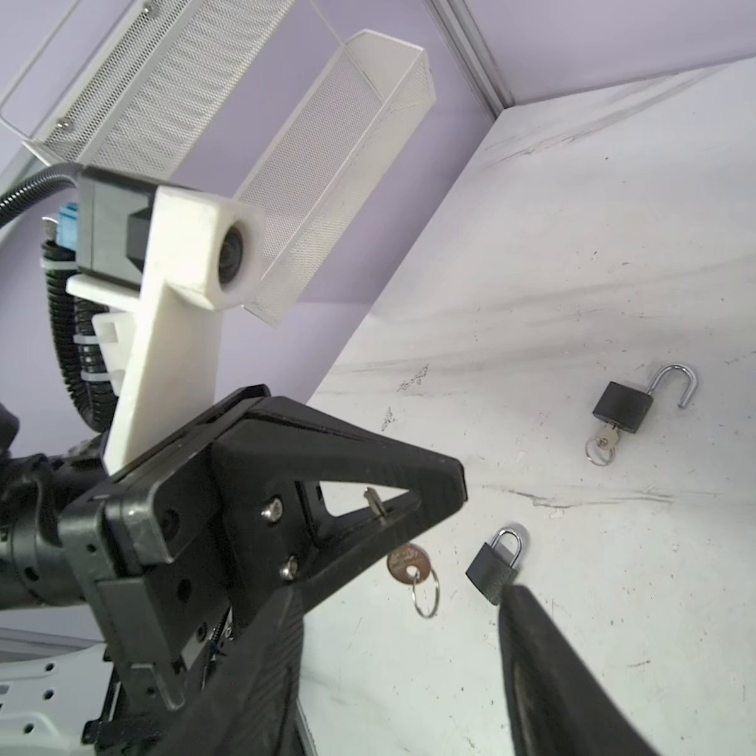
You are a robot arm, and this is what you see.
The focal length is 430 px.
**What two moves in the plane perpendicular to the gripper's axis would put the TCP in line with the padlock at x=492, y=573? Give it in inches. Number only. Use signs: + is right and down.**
3.0, 7.3

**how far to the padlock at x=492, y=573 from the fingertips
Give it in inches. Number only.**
10.0

